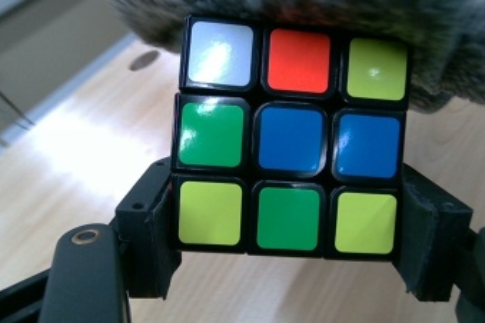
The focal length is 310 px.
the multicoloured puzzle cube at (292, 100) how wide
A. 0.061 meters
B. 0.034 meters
A.
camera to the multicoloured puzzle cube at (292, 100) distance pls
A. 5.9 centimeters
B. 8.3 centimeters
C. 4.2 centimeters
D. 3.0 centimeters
B.
